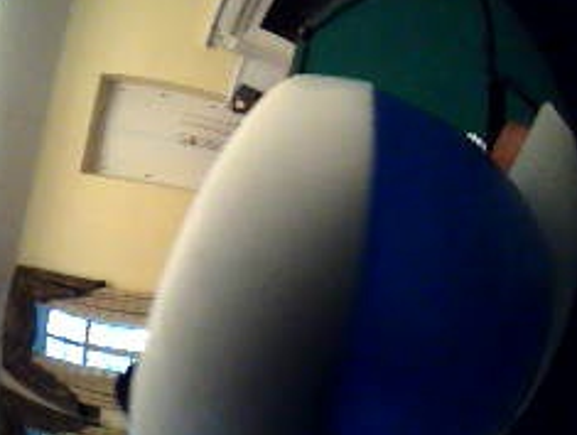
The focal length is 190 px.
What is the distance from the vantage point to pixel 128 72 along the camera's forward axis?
1.472m

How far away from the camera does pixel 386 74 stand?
467 millimetres

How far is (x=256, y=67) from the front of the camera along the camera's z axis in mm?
2164

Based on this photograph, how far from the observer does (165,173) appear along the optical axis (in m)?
2.261

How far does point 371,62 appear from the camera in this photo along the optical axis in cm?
51.0

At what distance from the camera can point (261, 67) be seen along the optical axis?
2186mm

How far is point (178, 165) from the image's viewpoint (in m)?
2.320
